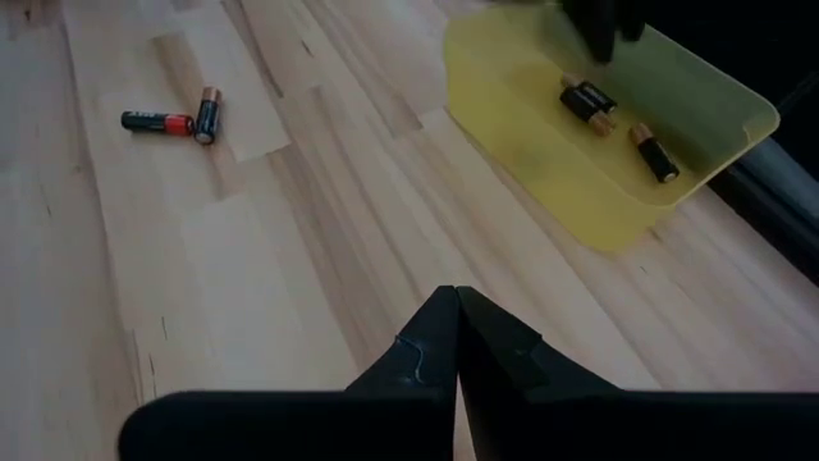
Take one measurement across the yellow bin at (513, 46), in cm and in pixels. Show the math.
Physical size ≈ 13.8 cm
Edge pixels: (516, 178), (655, 31)
Size in pixels = √((655 - 516)² + (178 - 31)²) = 202 px
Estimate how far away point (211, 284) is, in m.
0.25
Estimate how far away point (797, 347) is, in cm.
24.0
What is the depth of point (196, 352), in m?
0.23
